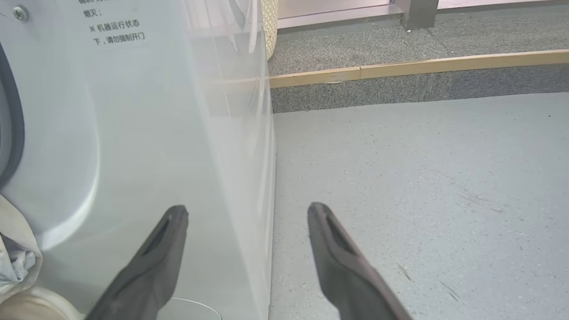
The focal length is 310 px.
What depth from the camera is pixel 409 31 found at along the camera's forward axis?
998 millimetres

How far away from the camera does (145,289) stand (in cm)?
6.9

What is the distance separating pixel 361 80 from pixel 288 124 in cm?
23.1

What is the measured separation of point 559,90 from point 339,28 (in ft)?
2.106

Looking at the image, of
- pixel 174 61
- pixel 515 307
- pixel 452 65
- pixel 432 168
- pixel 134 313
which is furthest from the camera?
pixel 452 65

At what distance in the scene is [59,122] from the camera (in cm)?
21.1

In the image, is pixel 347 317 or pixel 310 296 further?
pixel 310 296

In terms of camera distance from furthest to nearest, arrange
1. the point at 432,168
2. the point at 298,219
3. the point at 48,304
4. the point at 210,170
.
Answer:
the point at 432,168 → the point at 298,219 → the point at 48,304 → the point at 210,170

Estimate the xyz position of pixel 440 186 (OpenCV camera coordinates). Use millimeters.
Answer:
(323, 57, 679)

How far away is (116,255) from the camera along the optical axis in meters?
0.293

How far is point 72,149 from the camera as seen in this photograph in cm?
22.7

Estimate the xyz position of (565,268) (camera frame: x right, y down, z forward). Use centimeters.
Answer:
(45.1, 17.5, 52.4)

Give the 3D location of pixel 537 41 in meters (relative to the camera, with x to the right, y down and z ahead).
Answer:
(0.668, -0.314, 0.881)

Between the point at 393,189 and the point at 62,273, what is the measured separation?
0.607 metres

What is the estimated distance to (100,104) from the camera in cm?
18.0

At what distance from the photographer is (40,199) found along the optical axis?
0.269 metres

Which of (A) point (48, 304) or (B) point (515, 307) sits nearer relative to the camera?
(A) point (48, 304)

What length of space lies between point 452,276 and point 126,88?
0.556 meters

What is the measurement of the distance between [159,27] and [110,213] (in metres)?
0.173

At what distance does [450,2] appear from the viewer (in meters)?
1.041

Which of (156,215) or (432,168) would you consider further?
(432,168)

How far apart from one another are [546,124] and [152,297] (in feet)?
3.309

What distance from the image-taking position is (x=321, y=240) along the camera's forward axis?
3.53 inches
